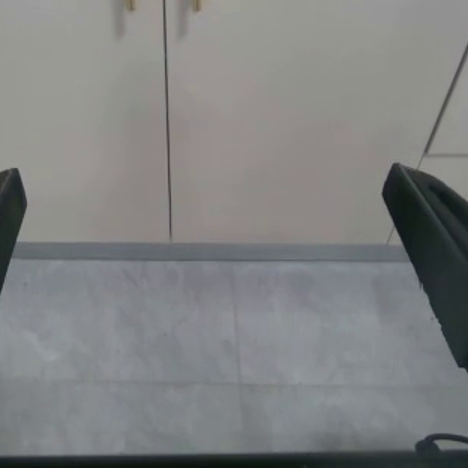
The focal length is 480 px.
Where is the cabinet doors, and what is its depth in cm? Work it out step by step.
Pixel: (294, 63)
Endpoints: (168, 85), (449, 85)
Span in the image = 449 - 168 = 281 px
Actual span ≈ 38.8 cm
Depth = focal length × actual span / span in the image = 480 × 38.8 / 281 = 66.3 cm
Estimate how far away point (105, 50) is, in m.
0.633
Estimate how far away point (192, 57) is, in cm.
63.8
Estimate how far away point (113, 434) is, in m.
0.738
